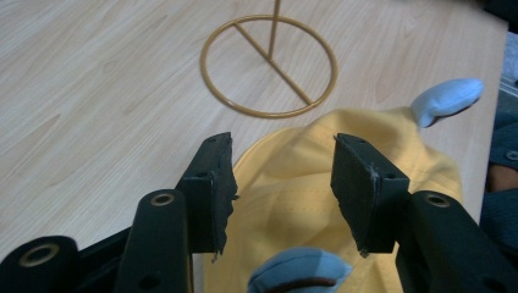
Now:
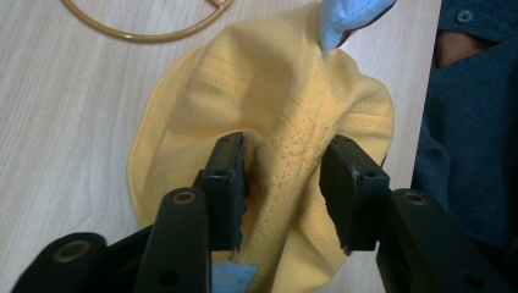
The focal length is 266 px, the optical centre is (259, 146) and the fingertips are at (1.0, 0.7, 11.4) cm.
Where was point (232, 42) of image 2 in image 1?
[339, 118]
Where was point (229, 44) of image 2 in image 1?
[335, 119]
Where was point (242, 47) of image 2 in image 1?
[347, 122]
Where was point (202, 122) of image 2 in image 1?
[301, 168]
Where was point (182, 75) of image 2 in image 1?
[277, 141]
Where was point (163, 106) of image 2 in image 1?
[255, 160]
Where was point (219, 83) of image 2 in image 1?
[323, 143]
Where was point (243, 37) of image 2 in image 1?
[350, 115]
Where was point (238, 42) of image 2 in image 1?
[344, 119]
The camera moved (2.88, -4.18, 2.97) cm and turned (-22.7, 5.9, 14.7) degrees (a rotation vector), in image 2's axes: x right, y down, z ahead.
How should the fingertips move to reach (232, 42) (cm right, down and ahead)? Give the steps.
Match in image 1: (339, 118)
Lens distortion: small
Without the rotation = (339, 118) rotated by (22.7, -5.9, -14.7) degrees = (294, -16)
Shift in x = 294 - 232 = 62 px
Pixels from centre = 294 - 259 = 35 px
Depth = (focal length * move right - pixels from centre * move ahead) / shift = (266 * 2.88 - 35 * 2.97) / 62 = (766.08 - 103.95) / 62 = 662.13 / 62 = 10.7 cm
Right of the camera = (x - centre x) * depth / focal length = (232 - 259) * 10.7 / 266 = -1.1 cm
Down from the camera = (y - centre y) * depth / focal length = (42 - 146) * 10.7 / 266 = -4.2 cm
From the fingertips = (right, down, depth) - fingertips = (-1.1, -4.2, 10.7) - (1.0, 0.7, 11.4) = (-2.1, -4.9, -0.7) cm
Would the fingertips close on that exact spot? no
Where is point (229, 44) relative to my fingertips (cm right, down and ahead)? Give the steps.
Match in image 1: (335, 119)
Lens distortion: small
Without the rotation = (335, 119) rotated by (22.7, -5.9, -14.7) degrees = (290, -13)
Shift in x = 290 - 229 = 61 px
Pixels from centre = 290 - 259 = 31 px
Depth = (focal length * move right - pixels from centre * move ahead) / shift = (266 * 2.88 - 31 * 2.97) / 61 = (766.08 - 92.07) / 61 = 674.01 / 61 = 11.0 cm
Right of the camera = (x - centre x) * depth / focal length = (229 - 259) * 11.0 / 266 = -1.2 cm
Down from the camera = (y - centre y) * depth / focal length = (44 - 146) * 11.0 / 266 = -4.2 cm
From the fingertips = (right, down, depth) - fingertips = (-1.2, -4.2, 11.0) - (1.0, 0.7, 11.4) = (-2.2, -4.9, -0.4) cm
Would the fingertips close on that exact spot? no
